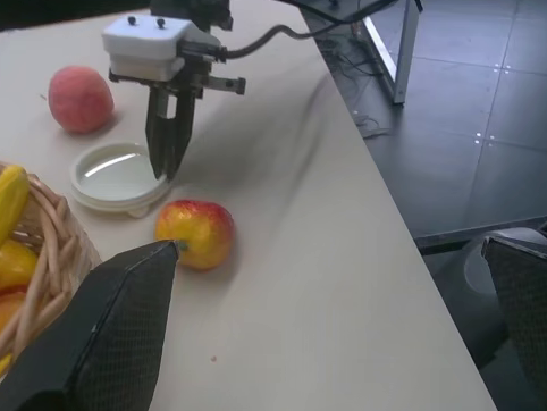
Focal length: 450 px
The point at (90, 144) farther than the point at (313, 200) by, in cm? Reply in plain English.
8.1 cm more distance.
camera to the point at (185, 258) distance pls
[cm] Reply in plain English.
I'd say 31.5 cm.
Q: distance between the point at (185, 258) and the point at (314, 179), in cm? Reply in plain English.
Somewhere around 13.9 cm.
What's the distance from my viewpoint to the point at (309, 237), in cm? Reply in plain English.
Close to 34.9 cm.
